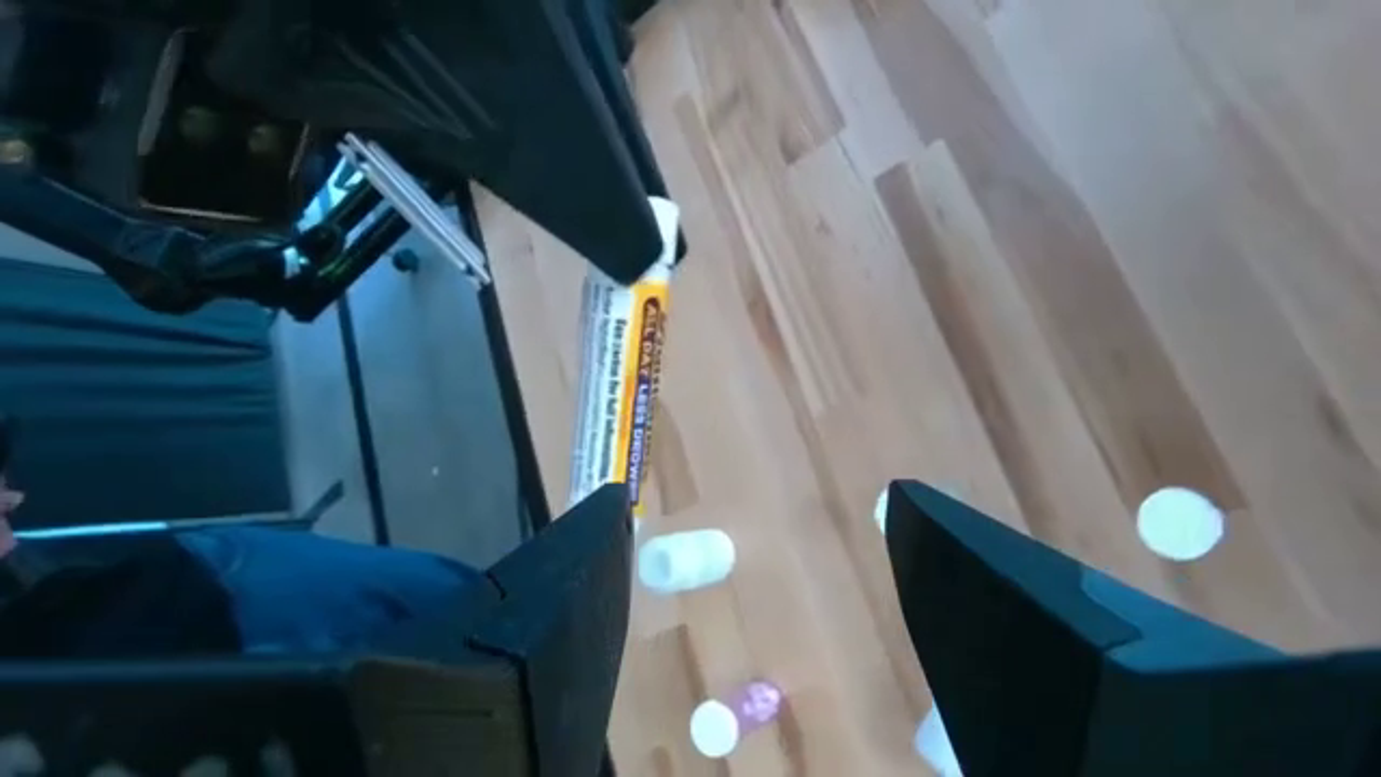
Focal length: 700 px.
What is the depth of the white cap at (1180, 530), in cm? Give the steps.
True span ≈ 2.7 cm
Endpoints: (1180, 488), (1180, 560)
Span in the image = 560 - 488 = 72 px
Distance from the camera = focal length * true span / span in the image = 700 * 2.7 / 72 = 26.3 cm
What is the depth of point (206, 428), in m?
2.09
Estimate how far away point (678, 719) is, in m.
0.45
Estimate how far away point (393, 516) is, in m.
1.96
